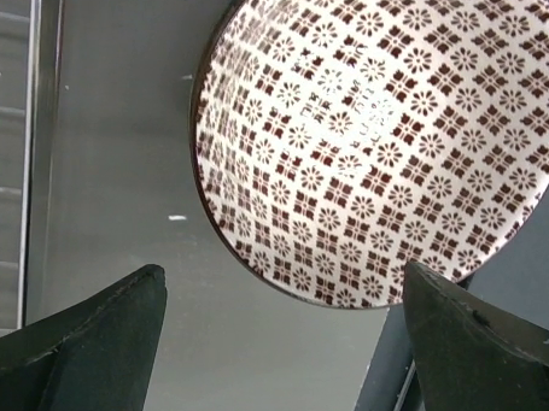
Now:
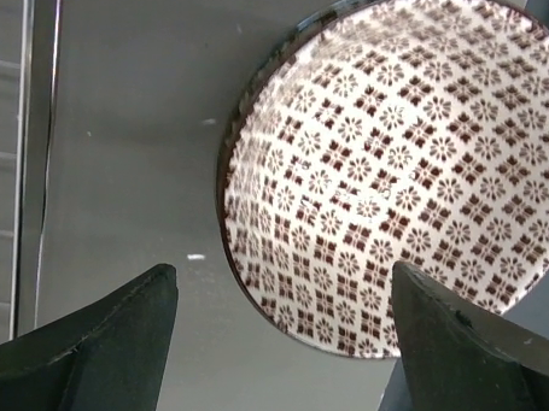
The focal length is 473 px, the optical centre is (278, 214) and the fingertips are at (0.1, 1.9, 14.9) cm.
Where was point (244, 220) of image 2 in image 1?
[218, 161]
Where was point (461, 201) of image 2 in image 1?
[443, 156]
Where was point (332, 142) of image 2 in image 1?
[312, 95]
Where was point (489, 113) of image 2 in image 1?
[469, 63]
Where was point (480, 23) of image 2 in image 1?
out of view
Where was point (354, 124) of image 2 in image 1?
[334, 77]
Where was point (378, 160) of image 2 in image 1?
[359, 115]
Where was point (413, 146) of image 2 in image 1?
[394, 101]
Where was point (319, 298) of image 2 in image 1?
[297, 249]
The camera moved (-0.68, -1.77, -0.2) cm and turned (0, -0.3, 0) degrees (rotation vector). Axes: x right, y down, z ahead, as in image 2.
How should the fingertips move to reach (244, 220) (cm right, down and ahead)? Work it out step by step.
Match in image 1: (218, 161)
Lens distortion: small
Corrected for the turn = (218, 161) rotated by (0, 0.3, 0) degrees = (221, 161)
Parallax in y = 161 - 220 = -59 px
Pixels from centre = 161 - 214 = -53 px
Depth = (focal length * move down - pixels from centre * move ahead) / parallax = (473 * (-1.77) - (-53) * (-0.2)) / (-59) = (-837.21 - 10.6) / (-59) = -847.81 / (-59) = 14.4 cm
Right of the camera = (x - centre x) * depth / focal length = (244 - 278) * 14.4 / 473 = -1.0 cm
Down from the camera = (y - centre y) * depth / focal length = (220 - 214) * 14.4 / 473 = 0.2 cm
From the fingertips = (right, down, depth) - fingertips = (-1.0, 0.2, 14.4) - (0.1, 1.9, 14.9) = (-1.1, -1.7, -0.5) cm
Would closing now pinch that exact spot? maybe
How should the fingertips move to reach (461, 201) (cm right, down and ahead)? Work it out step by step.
Match in image 1: (443, 156)
Lens distortion: small
Corrected for the turn = (443, 156) rotated by (0, 0.3, 0) degrees = (446, 156)
Parallax in y = 156 - 201 = -45 px
Pixels from centre = 156 - 214 = -58 px
Depth = (focal length * move down - pixels from centre * move ahead) / parallax = (473 * (-1.77) - (-58) * (-0.2)) / (-45) = (-837.21 - 11.6) / (-45) = -848.81 / (-45) = 18.9 cm
Right of the camera = (x - centre x) * depth / focal length = (461 - 278) * 18.9 / 473 = 7.3 cm
Down from the camera = (y - centre y) * depth / focal length = (201 - 214) * 18.9 / 473 = -0.5 cm
From the fingertips = (right, down, depth) - fingertips = (7.3, -0.5, 18.9) - (0.1, 1.9, 14.9) = (7.2, -2.4, 4.0) cm
Would closing now pinch that exact spot? no
